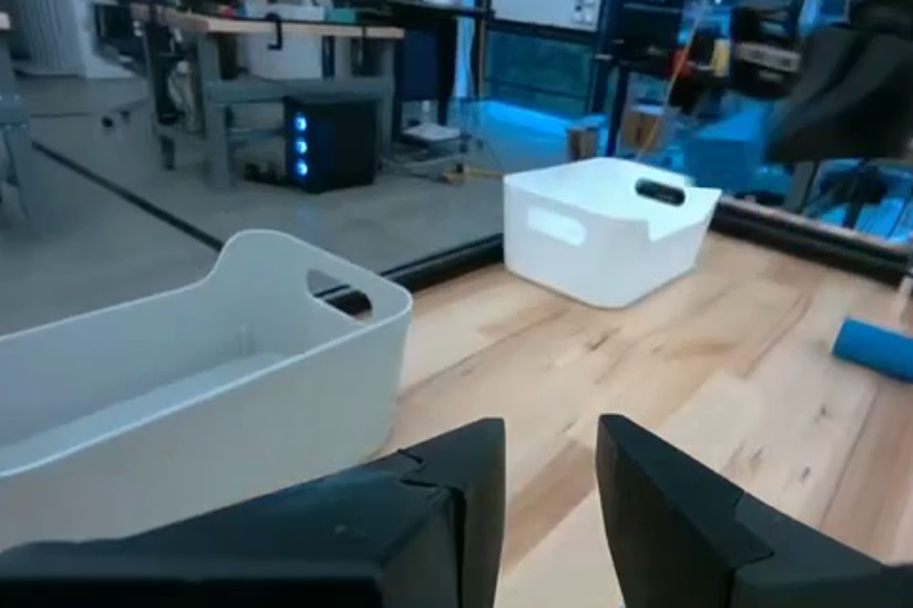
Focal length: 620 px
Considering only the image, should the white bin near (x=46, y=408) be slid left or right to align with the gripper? right
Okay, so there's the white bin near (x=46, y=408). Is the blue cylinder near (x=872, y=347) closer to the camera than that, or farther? farther
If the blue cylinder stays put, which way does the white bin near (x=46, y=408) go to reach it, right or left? right
